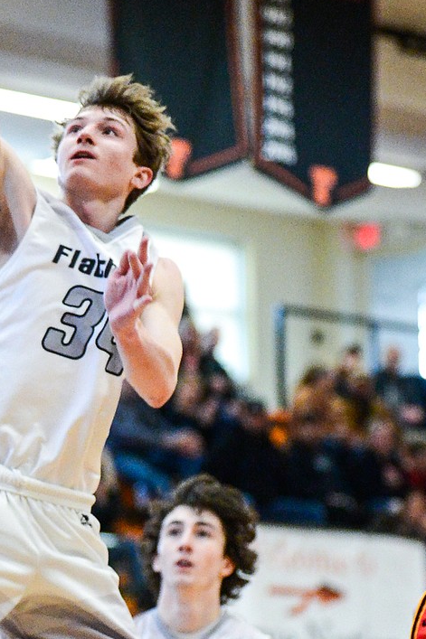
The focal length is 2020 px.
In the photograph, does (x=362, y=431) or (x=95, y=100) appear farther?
(x=362, y=431)

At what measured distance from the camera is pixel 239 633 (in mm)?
6115

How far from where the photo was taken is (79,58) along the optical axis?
15.0 meters

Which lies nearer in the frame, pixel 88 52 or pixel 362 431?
pixel 88 52

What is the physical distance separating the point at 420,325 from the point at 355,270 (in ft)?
3.46

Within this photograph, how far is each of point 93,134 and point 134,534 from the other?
9.54 m

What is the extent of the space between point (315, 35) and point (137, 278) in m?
9.21

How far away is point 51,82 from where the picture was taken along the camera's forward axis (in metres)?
17.0

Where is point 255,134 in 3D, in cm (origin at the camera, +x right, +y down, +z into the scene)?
(27, -117, 1293)

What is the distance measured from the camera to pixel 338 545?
47.1ft

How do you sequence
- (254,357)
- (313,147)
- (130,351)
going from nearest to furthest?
(130,351), (313,147), (254,357)

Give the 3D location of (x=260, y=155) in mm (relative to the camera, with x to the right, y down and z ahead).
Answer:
(301, -1039, 12934)

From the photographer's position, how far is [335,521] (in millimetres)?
15636

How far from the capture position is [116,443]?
611 inches

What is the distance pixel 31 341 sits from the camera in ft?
15.3

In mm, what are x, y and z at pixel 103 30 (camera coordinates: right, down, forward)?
(-778, -2047, 14458)

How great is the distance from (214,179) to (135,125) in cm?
1704

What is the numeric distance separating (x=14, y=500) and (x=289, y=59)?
9.00m

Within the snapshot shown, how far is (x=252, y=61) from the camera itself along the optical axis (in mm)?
13076

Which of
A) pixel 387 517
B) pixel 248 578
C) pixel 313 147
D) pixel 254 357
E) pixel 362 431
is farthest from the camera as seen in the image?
pixel 254 357

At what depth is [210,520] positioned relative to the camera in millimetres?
6110

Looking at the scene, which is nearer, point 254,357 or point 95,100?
point 95,100

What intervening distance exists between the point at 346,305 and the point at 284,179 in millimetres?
12205
